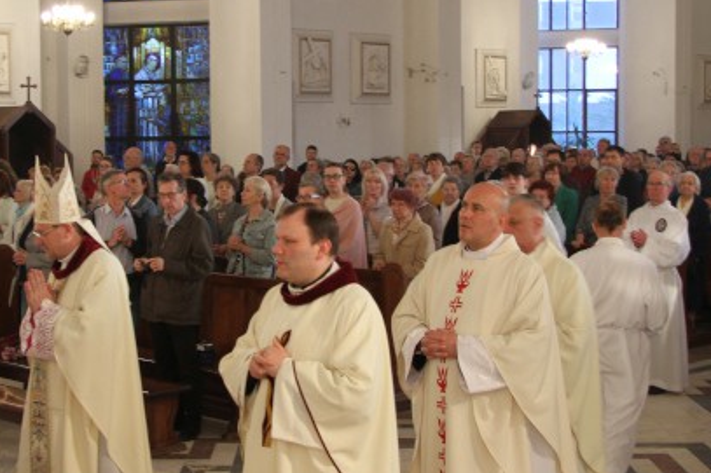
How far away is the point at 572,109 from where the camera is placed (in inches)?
1122

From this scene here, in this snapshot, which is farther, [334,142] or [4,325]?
[334,142]

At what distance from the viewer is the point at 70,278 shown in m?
5.82

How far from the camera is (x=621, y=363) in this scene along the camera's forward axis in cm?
786

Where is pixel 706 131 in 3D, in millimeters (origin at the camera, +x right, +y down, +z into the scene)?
(7447, -2233, 27277)

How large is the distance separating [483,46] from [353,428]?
19846mm

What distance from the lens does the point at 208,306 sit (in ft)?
31.9

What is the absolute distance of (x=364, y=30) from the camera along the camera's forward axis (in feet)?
68.1

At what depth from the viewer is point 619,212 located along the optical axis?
7949mm

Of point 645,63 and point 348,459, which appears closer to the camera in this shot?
point 348,459

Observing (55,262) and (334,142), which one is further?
(334,142)

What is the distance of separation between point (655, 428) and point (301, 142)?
11173 mm

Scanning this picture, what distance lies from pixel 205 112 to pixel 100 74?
1.99 metres

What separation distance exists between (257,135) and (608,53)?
12.2m

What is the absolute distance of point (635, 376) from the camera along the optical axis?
26.4ft

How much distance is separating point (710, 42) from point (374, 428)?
2471 cm

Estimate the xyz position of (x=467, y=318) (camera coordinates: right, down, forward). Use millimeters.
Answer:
(469, 347, 5340)

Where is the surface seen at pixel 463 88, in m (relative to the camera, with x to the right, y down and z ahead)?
(1.99, -2.74, 23.35)

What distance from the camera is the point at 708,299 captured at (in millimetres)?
13604

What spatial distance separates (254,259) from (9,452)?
234cm

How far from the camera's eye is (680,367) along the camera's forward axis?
10640 millimetres

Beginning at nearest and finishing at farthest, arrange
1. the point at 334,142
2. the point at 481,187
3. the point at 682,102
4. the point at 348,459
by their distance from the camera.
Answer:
the point at 348,459 → the point at 481,187 → the point at 334,142 → the point at 682,102

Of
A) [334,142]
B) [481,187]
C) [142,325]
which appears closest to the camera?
[481,187]
